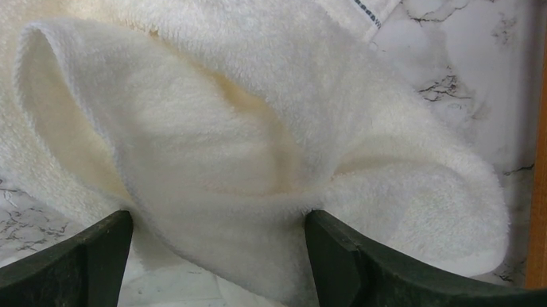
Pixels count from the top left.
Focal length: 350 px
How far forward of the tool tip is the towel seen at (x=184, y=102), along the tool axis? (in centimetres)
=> 2.7 cm.
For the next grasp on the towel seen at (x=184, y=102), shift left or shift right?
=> Left.
